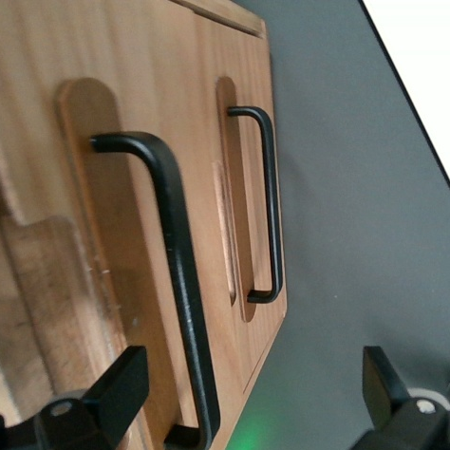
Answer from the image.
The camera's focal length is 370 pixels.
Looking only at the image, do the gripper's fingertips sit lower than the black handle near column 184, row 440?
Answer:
No.
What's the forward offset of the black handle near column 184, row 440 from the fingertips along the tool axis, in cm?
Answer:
Roughly 3.0 centimeters ahead of the tips.
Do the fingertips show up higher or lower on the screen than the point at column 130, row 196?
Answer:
The fingertips are lower in the camera image.
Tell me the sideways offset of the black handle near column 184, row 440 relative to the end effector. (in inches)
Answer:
Maybe 1.5 inches left.
